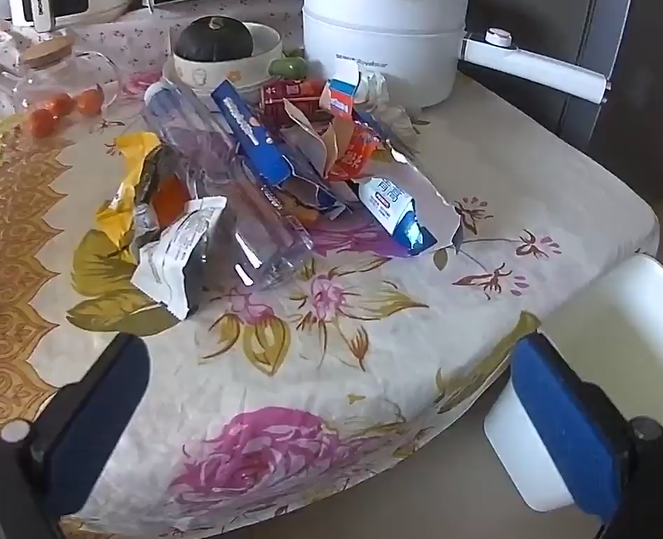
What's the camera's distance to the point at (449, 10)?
0.424 meters or so.

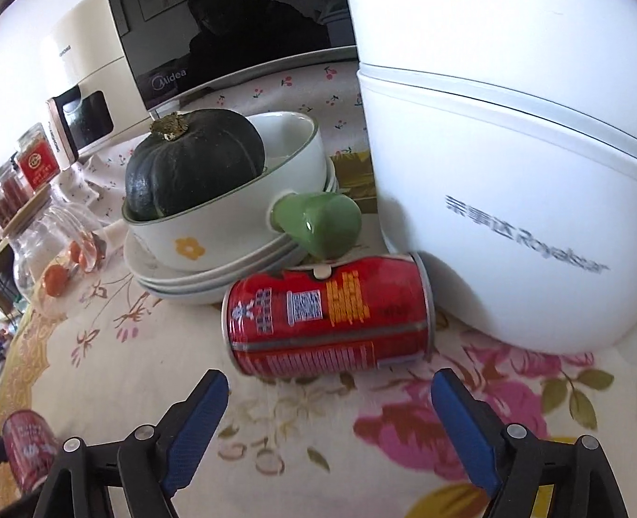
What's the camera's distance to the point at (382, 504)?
0.084 meters or so.

